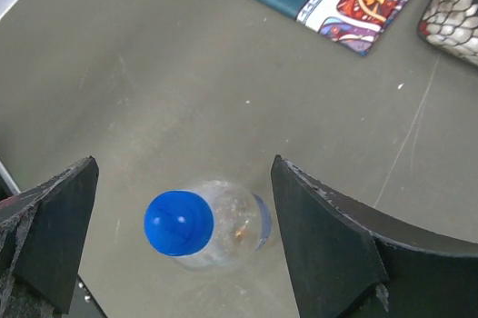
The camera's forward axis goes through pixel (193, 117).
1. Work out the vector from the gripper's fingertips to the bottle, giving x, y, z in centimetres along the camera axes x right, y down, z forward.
(1.1, 2.9, 1.5)
